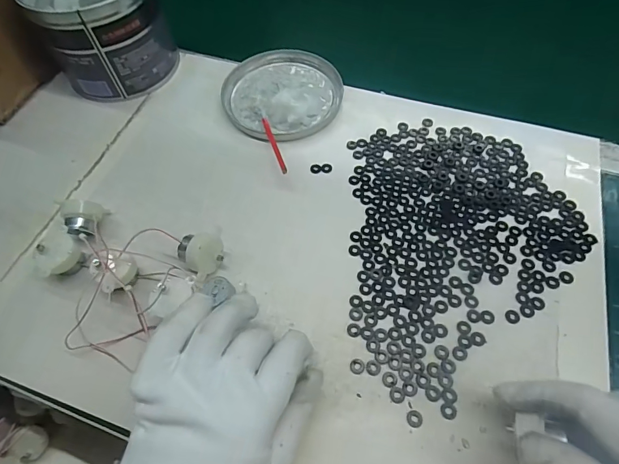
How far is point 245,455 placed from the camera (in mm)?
204

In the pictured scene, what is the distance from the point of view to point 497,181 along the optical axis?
0.361 m

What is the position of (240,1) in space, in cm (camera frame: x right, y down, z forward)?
(-16.4, -54.6, 91.4)

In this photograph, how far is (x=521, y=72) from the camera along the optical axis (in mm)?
913

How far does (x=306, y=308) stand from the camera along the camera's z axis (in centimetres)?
30.9

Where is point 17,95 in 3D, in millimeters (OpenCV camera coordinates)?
(-314, -147, 416)

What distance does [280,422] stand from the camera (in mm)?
229

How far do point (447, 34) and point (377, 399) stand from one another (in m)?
0.950

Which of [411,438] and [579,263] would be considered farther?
[579,263]

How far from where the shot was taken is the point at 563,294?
0.305 metres

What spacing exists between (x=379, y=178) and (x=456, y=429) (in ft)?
0.709

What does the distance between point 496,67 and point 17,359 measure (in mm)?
1060

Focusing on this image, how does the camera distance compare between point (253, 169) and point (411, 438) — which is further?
point (253, 169)

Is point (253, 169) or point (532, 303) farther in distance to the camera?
point (253, 169)

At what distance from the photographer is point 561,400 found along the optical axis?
21.7 centimetres

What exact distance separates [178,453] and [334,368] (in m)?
0.122

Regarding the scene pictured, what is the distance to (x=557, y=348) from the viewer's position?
0.286 metres

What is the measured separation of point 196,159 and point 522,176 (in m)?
0.316

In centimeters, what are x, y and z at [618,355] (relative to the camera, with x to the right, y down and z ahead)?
(22.6, 9.0, 28.2)

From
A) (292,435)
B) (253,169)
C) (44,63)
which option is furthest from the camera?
(44,63)

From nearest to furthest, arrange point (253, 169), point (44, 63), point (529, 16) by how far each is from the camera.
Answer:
1. point (253, 169)
2. point (44, 63)
3. point (529, 16)

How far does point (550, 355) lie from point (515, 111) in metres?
0.833

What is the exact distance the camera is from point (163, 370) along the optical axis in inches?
8.52
